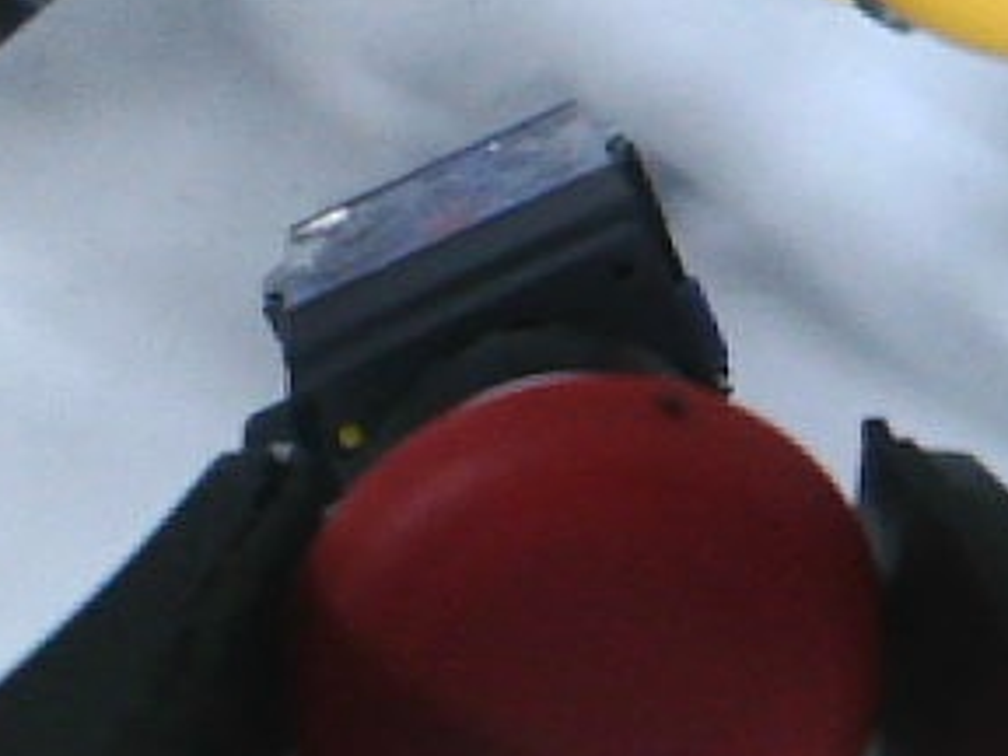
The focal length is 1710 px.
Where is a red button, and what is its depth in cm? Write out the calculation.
Position in the image: (589, 610)
Endpoints: (299, 659), (876, 659)
Size in the image = 876 - 299 = 577 px
Real size ≈ 3.6 cm
Depth = focal length × real size / size in the image = 1710 × 3.6 / 577 = 10.7 cm
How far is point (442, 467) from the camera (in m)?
0.105
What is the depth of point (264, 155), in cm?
18.9
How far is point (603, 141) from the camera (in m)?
0.163
